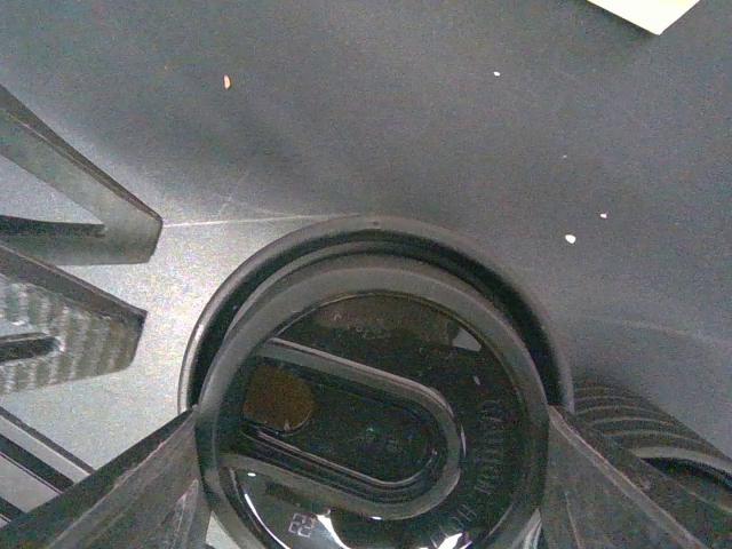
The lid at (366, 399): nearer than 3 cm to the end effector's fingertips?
Yes
